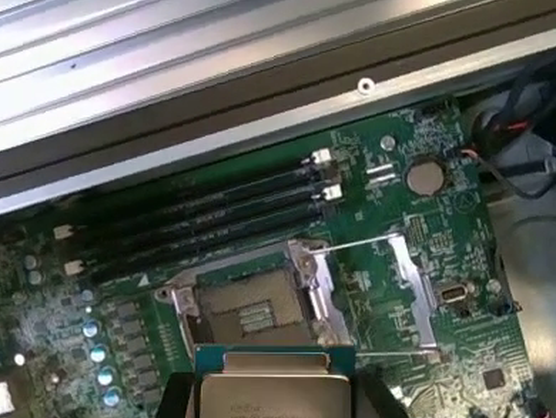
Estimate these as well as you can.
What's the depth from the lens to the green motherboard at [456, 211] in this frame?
12.8 in
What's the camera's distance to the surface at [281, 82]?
6.6 in
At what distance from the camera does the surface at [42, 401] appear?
12.3 in
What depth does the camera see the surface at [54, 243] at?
12.3 in
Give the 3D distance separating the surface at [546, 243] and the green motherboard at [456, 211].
2.4 in
